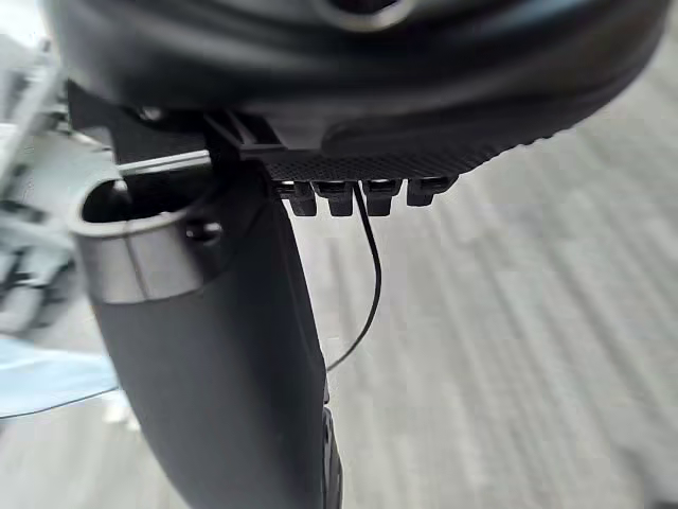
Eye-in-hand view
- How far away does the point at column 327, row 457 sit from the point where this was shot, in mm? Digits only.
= 94
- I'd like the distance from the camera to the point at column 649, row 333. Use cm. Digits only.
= 47.0
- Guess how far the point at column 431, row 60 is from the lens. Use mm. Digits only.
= 45
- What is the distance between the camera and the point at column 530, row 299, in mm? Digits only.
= 587
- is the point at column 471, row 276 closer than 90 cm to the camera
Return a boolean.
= true
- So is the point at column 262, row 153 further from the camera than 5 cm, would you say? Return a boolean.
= true
